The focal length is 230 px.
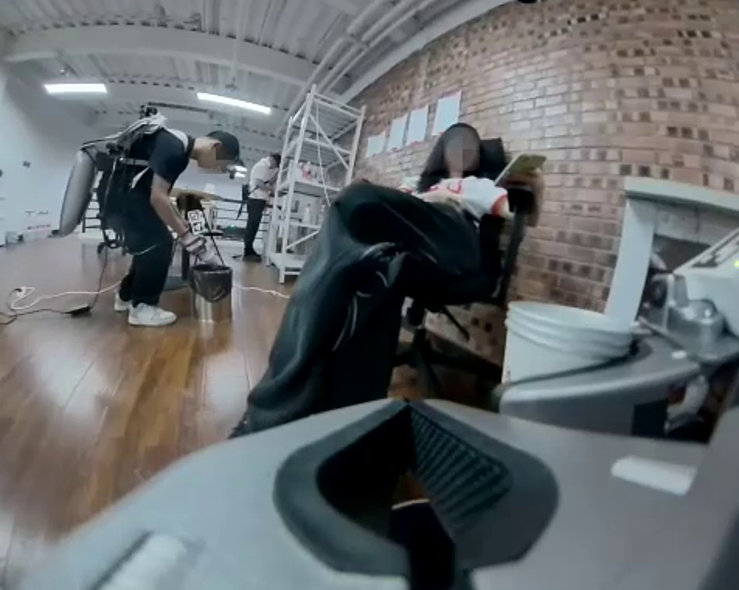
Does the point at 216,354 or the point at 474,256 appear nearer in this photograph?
the point at 474,256

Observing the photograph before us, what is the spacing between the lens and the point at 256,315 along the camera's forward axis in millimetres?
1357

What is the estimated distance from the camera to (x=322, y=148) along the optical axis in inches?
82.69

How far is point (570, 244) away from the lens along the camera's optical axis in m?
0.680

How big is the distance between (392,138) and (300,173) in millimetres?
938

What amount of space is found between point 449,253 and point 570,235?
63.9cm

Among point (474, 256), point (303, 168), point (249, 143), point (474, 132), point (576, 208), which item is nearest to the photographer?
point (474, 256)

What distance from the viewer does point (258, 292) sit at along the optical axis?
1793mm

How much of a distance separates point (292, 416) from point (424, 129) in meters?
1.712

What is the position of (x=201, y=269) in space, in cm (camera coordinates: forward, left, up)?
(120.5, 97.2, 13.8)

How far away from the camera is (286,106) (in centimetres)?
346.0

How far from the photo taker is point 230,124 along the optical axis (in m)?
3.703

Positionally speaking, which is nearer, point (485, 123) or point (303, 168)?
point (485, 123)

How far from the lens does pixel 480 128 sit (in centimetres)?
98.0

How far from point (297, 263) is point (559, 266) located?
222.1 cm

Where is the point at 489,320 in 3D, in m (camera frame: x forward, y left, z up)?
(0.986, -0.551, -0.123)

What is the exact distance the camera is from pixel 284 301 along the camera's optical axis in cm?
168.2

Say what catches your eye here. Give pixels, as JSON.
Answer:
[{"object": "paper cups", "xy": [568, 345]}]
